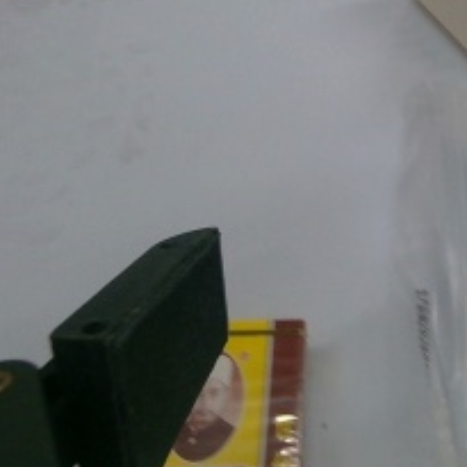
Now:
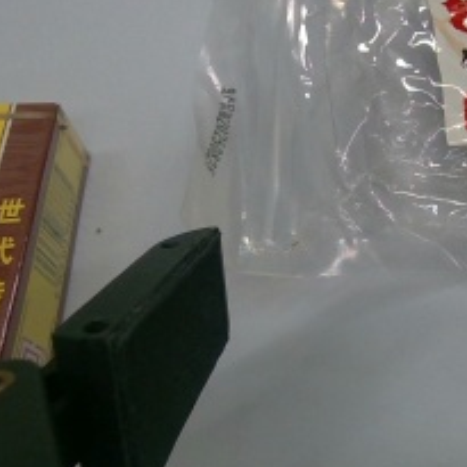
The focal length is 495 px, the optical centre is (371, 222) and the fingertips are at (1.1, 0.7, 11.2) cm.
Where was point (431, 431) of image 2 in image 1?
out of view
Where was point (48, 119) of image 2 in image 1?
[299, 334]
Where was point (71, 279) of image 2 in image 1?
out of view
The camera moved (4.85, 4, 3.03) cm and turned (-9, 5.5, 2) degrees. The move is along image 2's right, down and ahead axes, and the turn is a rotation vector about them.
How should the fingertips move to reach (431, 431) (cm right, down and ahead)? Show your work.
Same point in image 1: out of view, so can't triangulate
Depth by eye ≈ 12.5 cm
Right of the camera = (x - centre x) * depth / focal length = (431 - 371) * 12.5 / 495 = 1.5 cm
Down from the camera = (y - centre y) * depth / focal length = (431 - 222) * 12.5 / 495 = 5.3 cm
Offset = (right, down, depth) - fingertips = (1.5, 5.3, 12.5) - (1.1, 0.7, 11.2) = (0.4, 4.6, 1.3) cm
If I closed now, would that point be between the fingertips? no
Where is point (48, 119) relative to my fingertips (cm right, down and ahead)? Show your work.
Same point in image 1: (299, 334)
Lens distortion: small
Without the rotation = (299, 334) rotated by (9, -5.5, -2) degrees = (254, 259)
Parallax in x = 254 - 48 = 206 px
Pixels from centre = 254 - 371 = -117 px
Depth = (focal length * move right - pixels from centre * move ahead) / parallax = (495 * 4.85 - (-117) * 3.03) / 206 = (2400.75 - (-354.51)) / 206 = 2755.26 / 206 = 13.4 cm
Right of the camera = (x - centre x) * depth / focal length = (48 - 371) * 13.4 / 495 = -8.7 cm
Down from the camera = (y - centre y) * depth / focal length = (119 - 222) * 13.4 / 495 = -2.8 cm
Offset = (right, down, depth) - fingertips = (-8.7, -2.8, 13.4) - (1.1, 0.7, 11.2) = (-9.8, -3.5, 2.2) cm
If I closed now, would that point be between the fingertips? no
